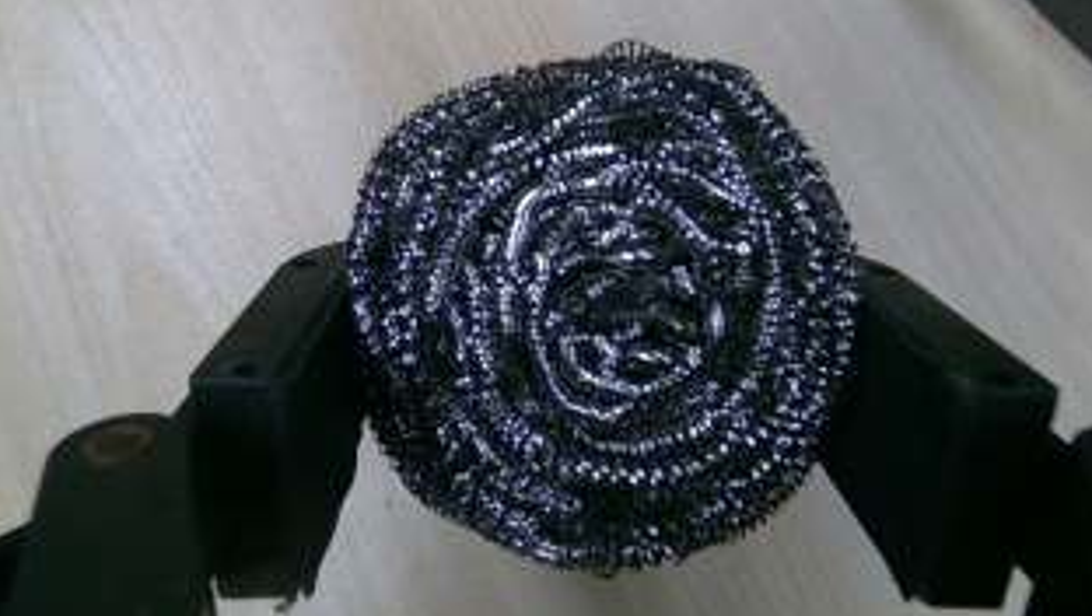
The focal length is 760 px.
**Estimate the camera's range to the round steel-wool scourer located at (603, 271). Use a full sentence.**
The distance between the lens and the round steel-wool scourer located at (603, 271) is 6.4 centimetres.

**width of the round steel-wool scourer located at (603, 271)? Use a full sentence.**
From the image, the width of the round steel-wool scourer located at (603, 271) is estimated at 4.5 centimetres.

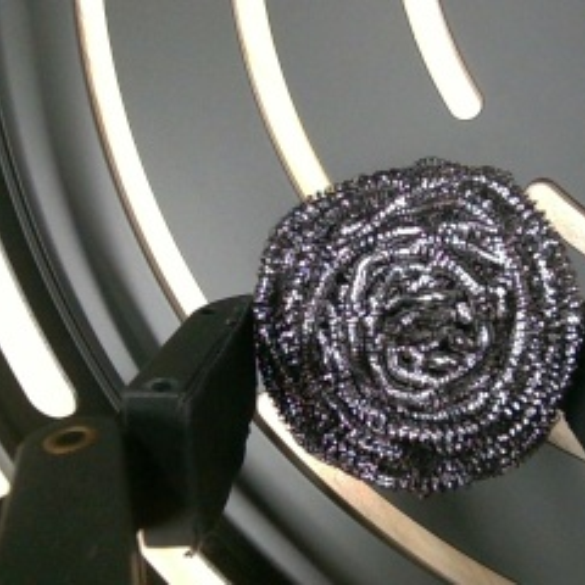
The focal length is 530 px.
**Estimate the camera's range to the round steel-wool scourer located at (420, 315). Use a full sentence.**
The distance between the lens and the round steel-wool scourer located at (420, 315) is 7.2 centimetres.

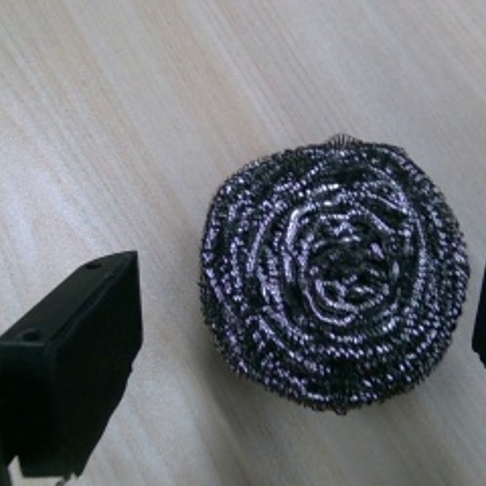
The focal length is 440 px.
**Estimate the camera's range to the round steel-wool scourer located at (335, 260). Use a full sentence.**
The distance between the lens and the round steel-wool scourer located at (335, 260) is 8.5 centimetres.

